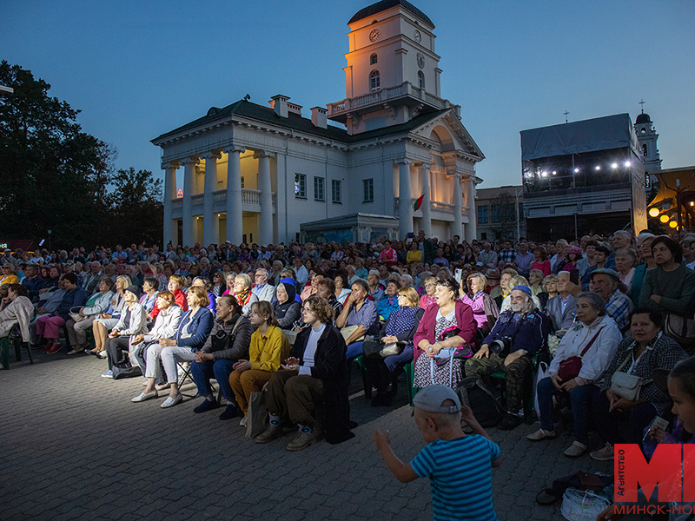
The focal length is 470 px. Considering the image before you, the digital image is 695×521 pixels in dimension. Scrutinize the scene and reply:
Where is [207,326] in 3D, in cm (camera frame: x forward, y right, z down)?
(694, -204, 97)

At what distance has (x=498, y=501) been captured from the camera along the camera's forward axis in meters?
3.72

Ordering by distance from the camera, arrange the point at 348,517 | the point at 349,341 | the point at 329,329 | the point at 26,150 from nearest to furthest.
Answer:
the point at 348,517
the point at 329,329
the point at 349,341
the point at 26,150

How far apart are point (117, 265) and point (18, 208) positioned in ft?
85.7

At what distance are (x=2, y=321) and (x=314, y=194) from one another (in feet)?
75.8

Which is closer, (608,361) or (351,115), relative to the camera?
(608,361)

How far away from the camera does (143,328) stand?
8339 mm

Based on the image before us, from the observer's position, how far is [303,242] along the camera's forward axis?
2954cm

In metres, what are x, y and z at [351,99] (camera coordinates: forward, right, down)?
(36.78, 0.31, -12.53)

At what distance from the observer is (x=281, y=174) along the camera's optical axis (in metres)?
29.1

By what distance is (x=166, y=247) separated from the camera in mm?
24368

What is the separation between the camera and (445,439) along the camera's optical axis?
2425mm

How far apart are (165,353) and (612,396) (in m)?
5.66

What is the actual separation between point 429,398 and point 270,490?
92.2 inches

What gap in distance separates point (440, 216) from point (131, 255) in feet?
72.5

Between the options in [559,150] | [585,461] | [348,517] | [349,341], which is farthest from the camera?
[559,150]

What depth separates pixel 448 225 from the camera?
36677mm

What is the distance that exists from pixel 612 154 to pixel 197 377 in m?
22.4

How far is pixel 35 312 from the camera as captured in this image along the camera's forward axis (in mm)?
11775

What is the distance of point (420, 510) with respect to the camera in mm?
3645

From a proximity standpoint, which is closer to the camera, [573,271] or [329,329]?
[329,329]

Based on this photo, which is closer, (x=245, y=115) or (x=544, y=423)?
(x=544, y=423)

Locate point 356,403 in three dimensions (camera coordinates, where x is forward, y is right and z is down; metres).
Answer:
(6.67, 0.13, 2.01)
